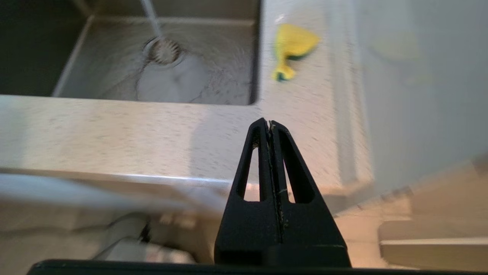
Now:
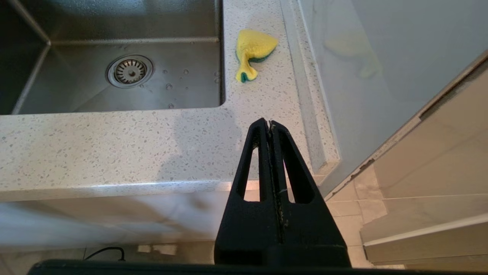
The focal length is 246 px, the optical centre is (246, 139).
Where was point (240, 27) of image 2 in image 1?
[280, 19]
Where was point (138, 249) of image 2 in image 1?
[161, 220]
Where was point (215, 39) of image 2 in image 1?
[251, 22]
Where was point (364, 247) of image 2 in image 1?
[380, 245]
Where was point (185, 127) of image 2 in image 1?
[217, 125]
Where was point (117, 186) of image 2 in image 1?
[150, 176]
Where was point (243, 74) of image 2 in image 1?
[279, 73]
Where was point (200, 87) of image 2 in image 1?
[232, 73]
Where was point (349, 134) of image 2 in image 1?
[386, 154]
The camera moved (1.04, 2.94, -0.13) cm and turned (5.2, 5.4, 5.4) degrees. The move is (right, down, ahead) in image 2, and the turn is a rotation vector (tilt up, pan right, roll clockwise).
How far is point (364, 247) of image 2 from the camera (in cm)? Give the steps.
In image 1: (380, 245)
Lens distortion: small
Corrected for the turn = (380, 245) rotated by (-5.2, -5.4, -5.4) degrees = (366, 255)
Disparity in y = 255 - 247 = 8 px, too small to triangulate
Estimated depth ≈ 101.7 cm
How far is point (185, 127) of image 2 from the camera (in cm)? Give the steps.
In image 1: (217, 125)
Lens distortion: small
Corrected for the turn = (217, 125) rotated by (-5.2, -5.4, -5.4) degrees = (193, 151)
Disparity in y = 151 - 127 = 24 px
Pixels from centre = 151 - 139 = 12 px
Depth = (focal length * move down - pixels from centre * move ahead) / disparity = (246 * 2.94 - 12 * (-0.13)) / 24 = (723.24 - (-1.56)) / 24 = 724.8 / 24 = 30.2 cm
